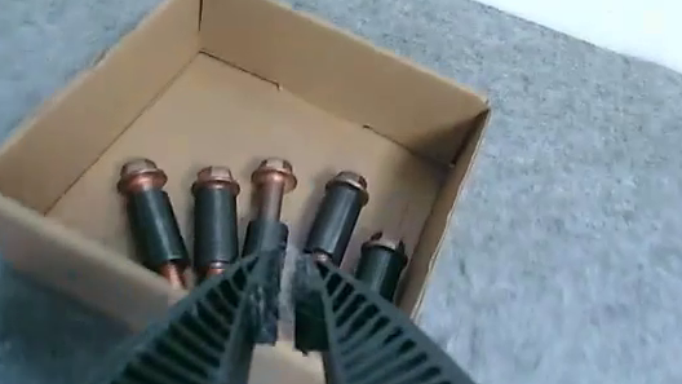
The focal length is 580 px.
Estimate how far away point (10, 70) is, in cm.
28.6
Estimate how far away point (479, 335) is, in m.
0.250
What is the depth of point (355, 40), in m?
0.271
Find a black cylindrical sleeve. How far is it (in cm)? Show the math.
Location: (213, 228)
Endpoints: (194, 229), (237, 229)
Span in pixels = 237 - 194 = 43 px
Actual span: about 1.7 cm
Distance = focal length * actual span / span in pixels = 580 * 1.7 / 43 = 22.9 cm
